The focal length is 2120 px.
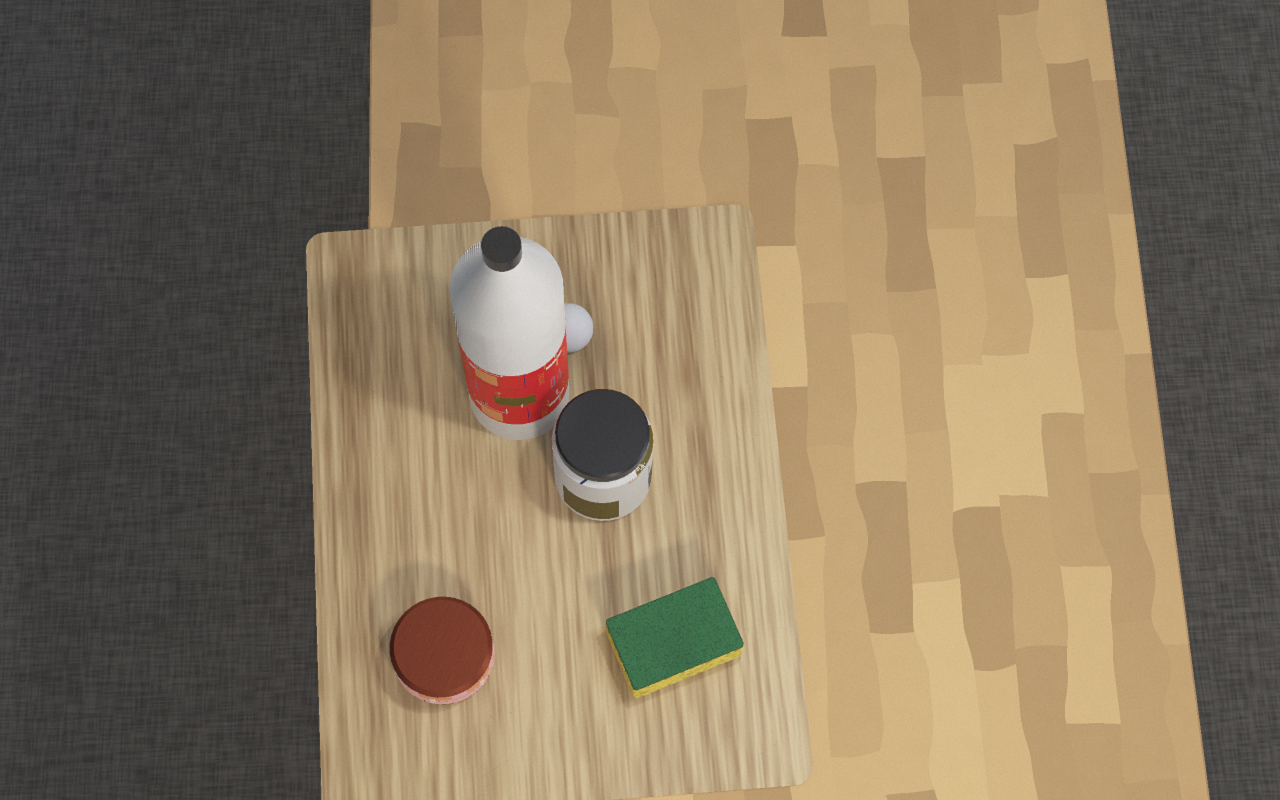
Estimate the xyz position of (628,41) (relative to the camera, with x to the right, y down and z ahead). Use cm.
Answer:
(-1.1, -33.5, 198.2)

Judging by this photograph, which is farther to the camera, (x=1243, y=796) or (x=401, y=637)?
(x=1243, y=796)

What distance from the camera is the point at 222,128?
2.930 meters

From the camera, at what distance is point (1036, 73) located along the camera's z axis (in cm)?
197.4

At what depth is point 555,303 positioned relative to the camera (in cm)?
163.0

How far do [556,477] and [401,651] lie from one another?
0.638 feet

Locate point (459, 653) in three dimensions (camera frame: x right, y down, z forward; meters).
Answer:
(-0.148, 0.208, 1.740)

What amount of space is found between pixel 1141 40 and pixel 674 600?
1.564 metres

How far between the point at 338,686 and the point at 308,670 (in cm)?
92.2

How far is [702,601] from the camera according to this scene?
69.10 inches

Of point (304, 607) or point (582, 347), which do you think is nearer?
point (582, 347)

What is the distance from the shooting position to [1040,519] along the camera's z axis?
5.982 ft

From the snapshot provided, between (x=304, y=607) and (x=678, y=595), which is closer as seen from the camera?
(x=678, y=595)

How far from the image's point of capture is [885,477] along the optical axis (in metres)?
1.835

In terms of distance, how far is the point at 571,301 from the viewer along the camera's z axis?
1.888m

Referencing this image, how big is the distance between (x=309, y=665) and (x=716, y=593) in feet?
3.426

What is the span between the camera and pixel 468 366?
1725 mm

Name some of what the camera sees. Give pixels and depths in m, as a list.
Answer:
- can [442, 650]: 1.741 m
- jar [602, 454]: 1.717 m
